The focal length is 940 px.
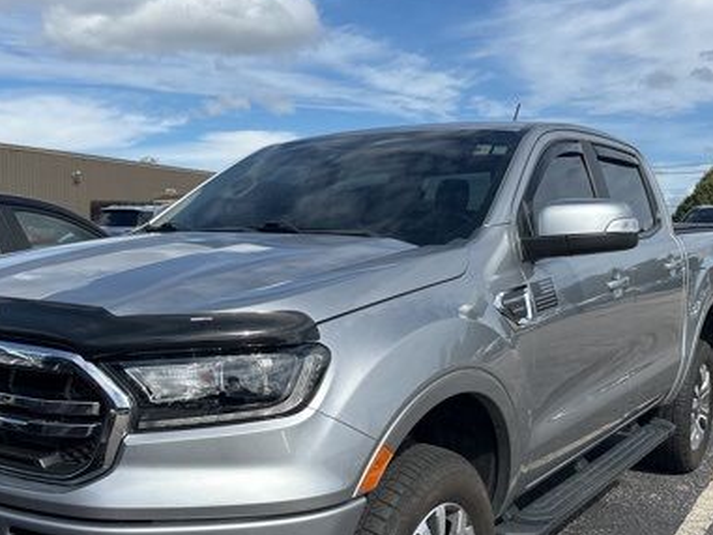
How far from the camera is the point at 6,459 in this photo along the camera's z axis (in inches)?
93.9

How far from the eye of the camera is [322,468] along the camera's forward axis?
2288 mm

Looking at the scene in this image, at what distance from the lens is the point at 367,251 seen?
3.07 metres

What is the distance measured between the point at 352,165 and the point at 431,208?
22.7 inches

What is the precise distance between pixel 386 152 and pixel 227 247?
1.08 meters

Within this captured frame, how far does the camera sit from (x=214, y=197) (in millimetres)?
4205

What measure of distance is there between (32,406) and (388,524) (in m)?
0.97

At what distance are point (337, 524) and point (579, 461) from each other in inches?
88.2

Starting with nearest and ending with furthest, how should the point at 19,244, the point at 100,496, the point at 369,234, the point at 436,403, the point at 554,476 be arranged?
the point at 100,496 < the point at 436,403 < the point at 369,234 < the point at 554,476 < the point at 19,244

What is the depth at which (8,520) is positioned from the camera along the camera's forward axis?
2.30 meters

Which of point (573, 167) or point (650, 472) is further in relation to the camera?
point (650, 472)

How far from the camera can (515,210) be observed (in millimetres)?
3490

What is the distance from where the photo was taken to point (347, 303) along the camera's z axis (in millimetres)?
2531

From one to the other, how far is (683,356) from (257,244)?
9.96 feet

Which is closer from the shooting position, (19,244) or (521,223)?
(521,223)

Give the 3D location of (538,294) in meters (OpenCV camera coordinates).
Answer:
(0.64, 0.10, 3.41)

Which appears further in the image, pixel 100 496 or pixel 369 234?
pixel 369 234

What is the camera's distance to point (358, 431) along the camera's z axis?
2.37 meters

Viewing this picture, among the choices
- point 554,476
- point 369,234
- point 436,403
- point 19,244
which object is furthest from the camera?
point 19,244

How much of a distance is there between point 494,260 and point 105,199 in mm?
43720

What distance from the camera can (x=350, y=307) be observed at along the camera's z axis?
8.30 ft

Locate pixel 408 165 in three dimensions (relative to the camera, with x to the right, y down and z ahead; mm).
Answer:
(206, -406, 3844)

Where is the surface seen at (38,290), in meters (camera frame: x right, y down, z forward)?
(-0.90, 0.06, 2.60)
